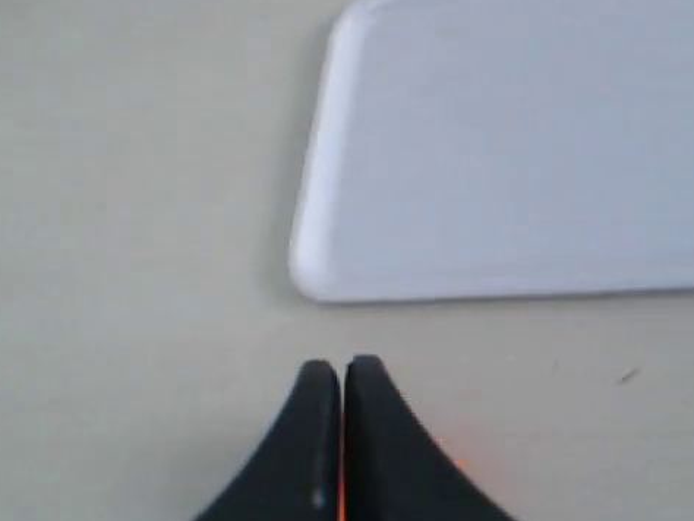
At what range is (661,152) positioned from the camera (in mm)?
311

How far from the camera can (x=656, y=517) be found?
0.263 m

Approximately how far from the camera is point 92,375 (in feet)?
1.422

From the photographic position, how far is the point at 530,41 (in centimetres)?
36.6

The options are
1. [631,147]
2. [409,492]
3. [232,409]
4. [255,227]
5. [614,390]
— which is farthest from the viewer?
[255,227]

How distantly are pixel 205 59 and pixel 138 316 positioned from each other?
0.189 meters

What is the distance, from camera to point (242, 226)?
42.1 centimetres

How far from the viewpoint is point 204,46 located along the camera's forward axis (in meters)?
0.508

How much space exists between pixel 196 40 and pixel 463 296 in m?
0.303

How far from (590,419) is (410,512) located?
0.761ft

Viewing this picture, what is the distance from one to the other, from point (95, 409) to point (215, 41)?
0.259m

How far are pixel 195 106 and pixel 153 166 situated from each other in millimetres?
50

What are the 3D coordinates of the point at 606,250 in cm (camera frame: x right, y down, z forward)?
(10.9, -0.4, 30.7)

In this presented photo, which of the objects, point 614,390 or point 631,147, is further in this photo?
point 631,147

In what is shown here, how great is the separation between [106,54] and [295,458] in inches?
21.65

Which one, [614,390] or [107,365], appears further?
[107,365]

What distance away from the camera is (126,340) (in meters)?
0.431

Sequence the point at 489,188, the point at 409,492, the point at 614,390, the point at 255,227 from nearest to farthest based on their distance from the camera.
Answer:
the point at 409,492
the point at 614,390
the point at 489,188
the point at 255,227

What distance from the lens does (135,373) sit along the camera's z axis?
416 mm

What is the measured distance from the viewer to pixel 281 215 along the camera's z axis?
16.06 inches

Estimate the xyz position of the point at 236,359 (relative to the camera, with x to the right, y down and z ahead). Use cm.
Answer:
(-5.8, 5.2, 38.4)

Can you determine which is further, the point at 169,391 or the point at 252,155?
the point at 252,155

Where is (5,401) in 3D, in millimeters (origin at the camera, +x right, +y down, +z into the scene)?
(-216, 89, 463)
